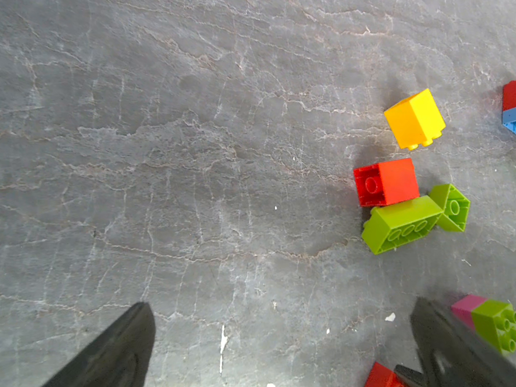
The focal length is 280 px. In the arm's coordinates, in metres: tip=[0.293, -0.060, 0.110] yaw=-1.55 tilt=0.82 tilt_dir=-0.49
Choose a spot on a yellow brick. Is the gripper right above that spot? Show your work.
Yellow brick: at (414, 117)
Going straight down, the gripper lands at: (208, 273)
Gap right in the image ≈ 0.172 m
Gap up in the image ≈ 0.116 m
Image right, in the arm's axes = (cos(yaw), sin(yaw)) = (cos(-1.55), sin(-1.55)) = (0.021, -1.000)
Image up, in the arm's axes = (-sin(yaw), cos(yaw)) = (1.000, 0.021)
Move = gap right × image right + gap up × image up = 0.172 × (0.021, -1.000) + 0.116 × (1.000, 0.021) = (0.120, -0.170) m
Target = tip + move = (0.293, -0.060) + (0.120, -0.170) = (0.413, -0.230) m
Distance to move = √(0.120² + (-0.170)²) = 0.208 m
Lined up (within 0.02 m)? 0.208 ≥ 0.02, so no
